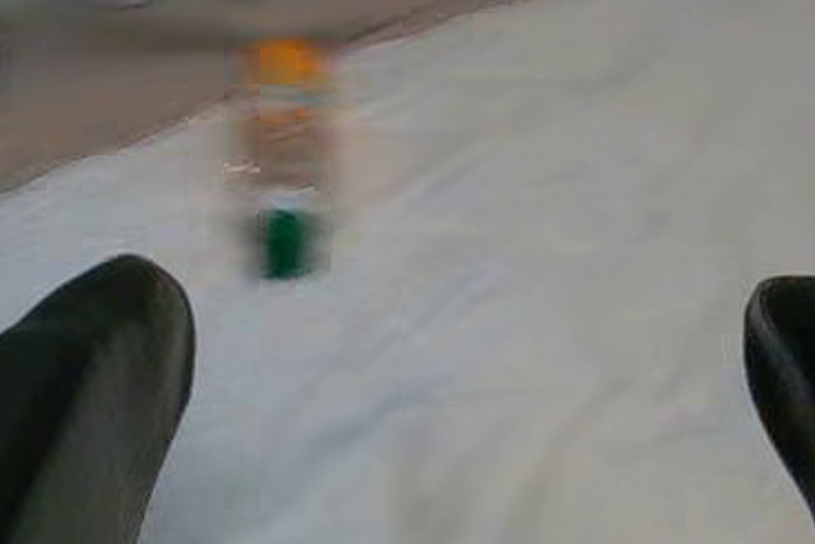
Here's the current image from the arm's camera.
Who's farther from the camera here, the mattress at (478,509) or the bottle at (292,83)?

bottle

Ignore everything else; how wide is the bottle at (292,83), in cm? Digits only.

4.5

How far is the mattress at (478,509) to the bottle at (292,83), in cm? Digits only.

27.5

